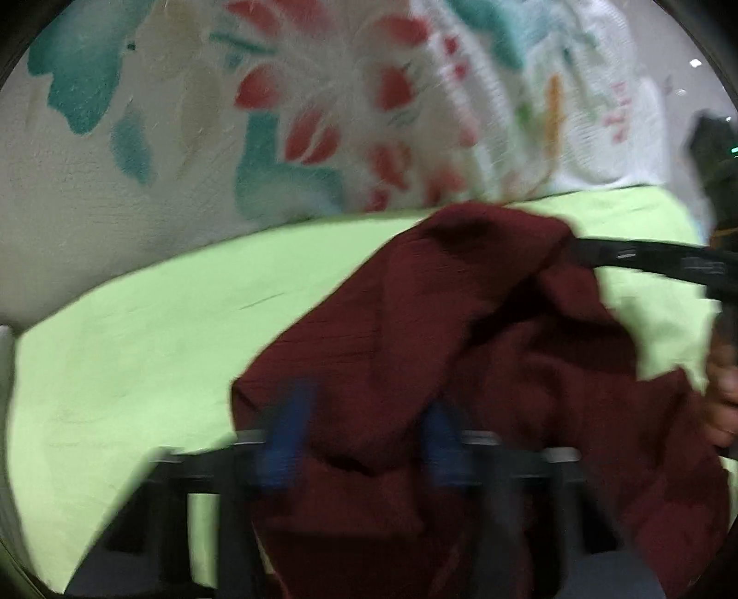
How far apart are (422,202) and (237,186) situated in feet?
0.49

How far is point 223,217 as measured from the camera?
17.7cm

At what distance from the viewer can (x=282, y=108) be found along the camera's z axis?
0.450 feet

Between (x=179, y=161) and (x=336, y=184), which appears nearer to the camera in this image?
(x=179, y=161)

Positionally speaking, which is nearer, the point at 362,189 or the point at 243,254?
the point at 243,254

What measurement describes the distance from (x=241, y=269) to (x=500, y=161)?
237 millimetres

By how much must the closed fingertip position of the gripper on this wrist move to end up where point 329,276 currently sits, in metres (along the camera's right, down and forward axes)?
(-0.021, -0.055, 0.046)

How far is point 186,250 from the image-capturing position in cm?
18.0

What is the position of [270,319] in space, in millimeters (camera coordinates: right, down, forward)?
(-53, 6, 159)

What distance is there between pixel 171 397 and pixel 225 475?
0.10 m

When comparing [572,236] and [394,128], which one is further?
[394,128]

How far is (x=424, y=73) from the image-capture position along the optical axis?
0.14 meters

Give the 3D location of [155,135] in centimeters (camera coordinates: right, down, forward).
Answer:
(-12.6, -10.6, 11.3)

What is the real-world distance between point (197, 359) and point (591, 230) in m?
0.37

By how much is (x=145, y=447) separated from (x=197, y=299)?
98 millimetres

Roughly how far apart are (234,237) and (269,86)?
10.9 cm

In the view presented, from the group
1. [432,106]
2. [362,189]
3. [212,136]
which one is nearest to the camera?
[212,136]

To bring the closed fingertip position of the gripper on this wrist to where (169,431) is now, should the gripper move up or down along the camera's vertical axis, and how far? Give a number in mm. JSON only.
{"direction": "down", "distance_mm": 32}

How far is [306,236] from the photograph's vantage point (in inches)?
7.52

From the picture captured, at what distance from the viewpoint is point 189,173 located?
5.63 inches

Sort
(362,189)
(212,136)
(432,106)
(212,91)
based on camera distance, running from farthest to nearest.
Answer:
(362,189), (432,106), (212,136), (212,91)

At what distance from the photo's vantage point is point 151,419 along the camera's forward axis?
120 mm

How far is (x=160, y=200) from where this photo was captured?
0.477 feet

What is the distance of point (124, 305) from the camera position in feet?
0.49

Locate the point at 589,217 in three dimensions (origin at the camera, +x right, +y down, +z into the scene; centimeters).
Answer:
(26.1, -10.6, 23.9)

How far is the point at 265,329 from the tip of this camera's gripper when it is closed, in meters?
0.07

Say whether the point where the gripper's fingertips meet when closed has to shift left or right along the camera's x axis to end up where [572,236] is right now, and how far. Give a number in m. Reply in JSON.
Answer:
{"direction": "right", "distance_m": 0.135}
